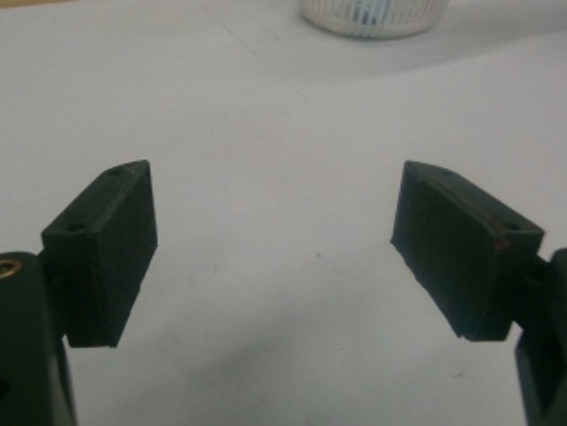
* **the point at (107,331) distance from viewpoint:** 7.7 centimeters
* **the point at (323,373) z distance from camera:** 12.6 centimeters
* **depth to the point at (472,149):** 21.9 centimeters
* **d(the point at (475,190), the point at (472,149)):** 14.2 centimeters
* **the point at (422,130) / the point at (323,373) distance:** 15.7 centimeters
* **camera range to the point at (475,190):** 9.4 centimeters
